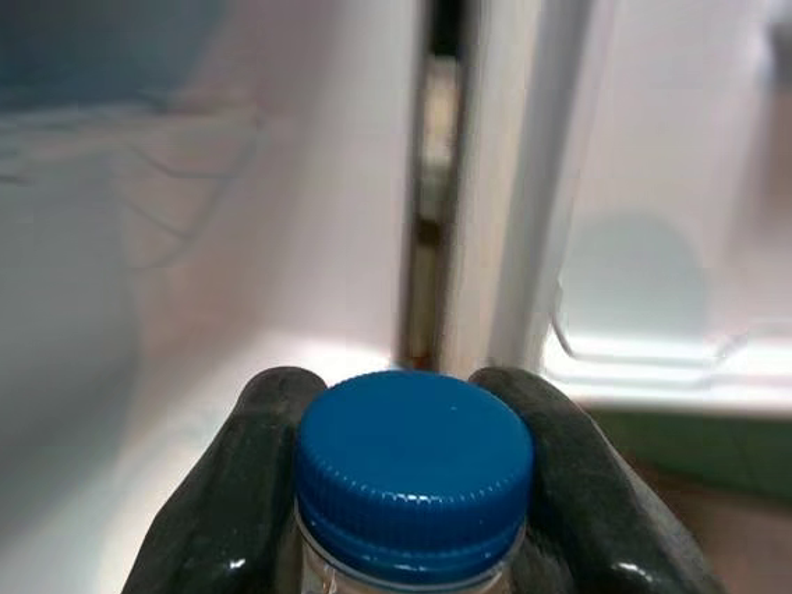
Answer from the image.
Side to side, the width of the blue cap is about 27mm.
